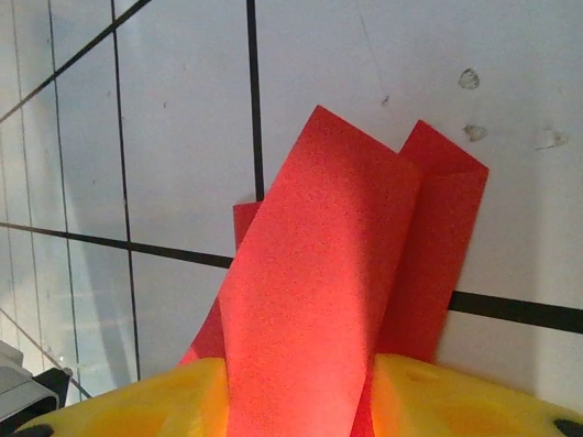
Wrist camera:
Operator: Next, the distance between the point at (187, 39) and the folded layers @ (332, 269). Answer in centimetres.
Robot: roughly 10.6 cm
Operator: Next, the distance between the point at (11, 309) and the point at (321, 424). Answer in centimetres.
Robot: roughly 46.4 cm
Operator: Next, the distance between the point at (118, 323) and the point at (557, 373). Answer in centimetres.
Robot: roughly 20.1 cm
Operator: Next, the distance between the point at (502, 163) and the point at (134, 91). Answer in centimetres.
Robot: roughly 15.6 cm
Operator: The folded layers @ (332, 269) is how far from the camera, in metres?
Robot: Roughly 0.085 m from the viewpoint.
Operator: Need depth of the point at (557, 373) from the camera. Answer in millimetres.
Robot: Somewhere near 72 mm.
